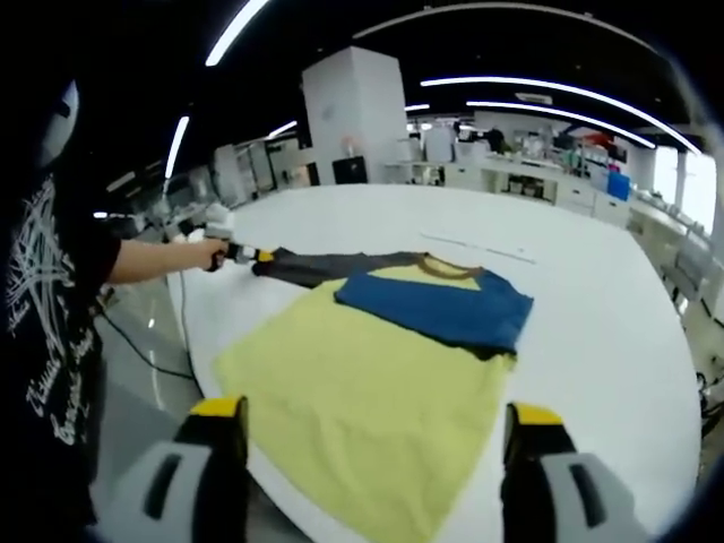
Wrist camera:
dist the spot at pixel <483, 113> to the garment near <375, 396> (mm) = 6473
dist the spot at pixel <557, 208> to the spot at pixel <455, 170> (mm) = 1654
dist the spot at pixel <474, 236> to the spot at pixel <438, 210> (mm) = 234
